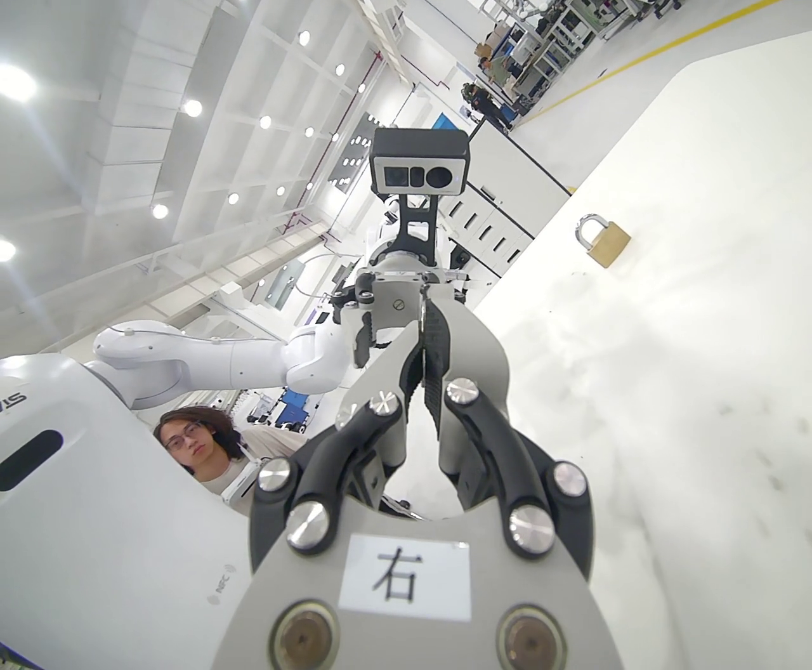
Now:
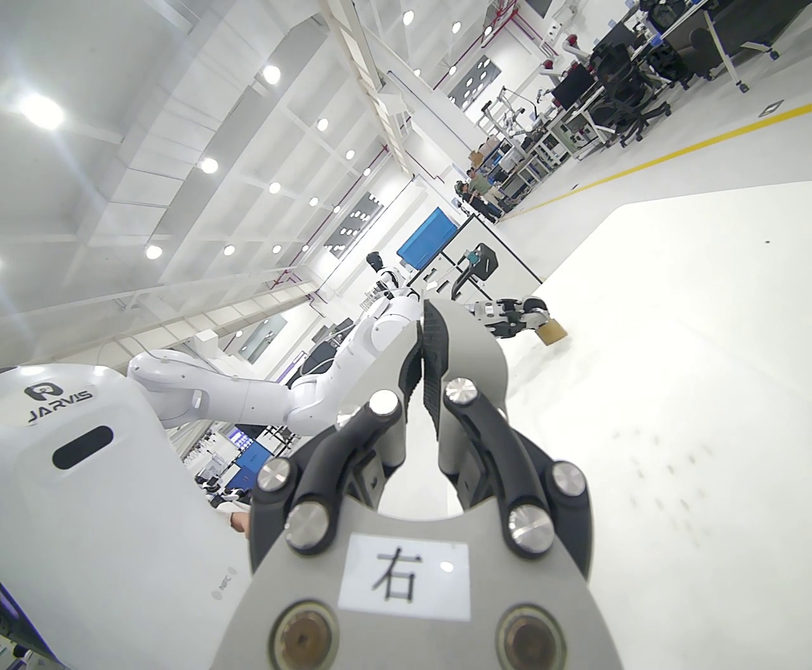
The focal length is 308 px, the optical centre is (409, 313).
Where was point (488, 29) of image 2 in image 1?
out of view
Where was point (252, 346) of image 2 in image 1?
[276, 293]
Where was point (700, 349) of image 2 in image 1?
out of view
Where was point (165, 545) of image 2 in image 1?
[150, 547]
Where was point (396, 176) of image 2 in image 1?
[395, 89]
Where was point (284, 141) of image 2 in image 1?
[266, 65]
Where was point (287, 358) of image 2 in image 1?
[311, 301]
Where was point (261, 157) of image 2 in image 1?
[244, 88]
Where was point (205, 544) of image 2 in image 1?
[199, 537]
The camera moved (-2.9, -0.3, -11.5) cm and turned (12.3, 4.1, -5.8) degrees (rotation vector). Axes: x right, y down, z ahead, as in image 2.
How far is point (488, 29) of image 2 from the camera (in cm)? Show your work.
Match in image 1: out of view, so can't triangulate
Estimated depth ~ 520.3 cm
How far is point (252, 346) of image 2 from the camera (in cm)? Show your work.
Match in image 1: (276, 293)
Lens distortion: small
Corrected for the turn = (276, 293) rotated by (-12.3, -4.1, 5.8) degrees = (248, 345)
Disparity in x = 248 - 252 = -4 px, too small to triangulate
Estimated depth ~ 574.0 cm
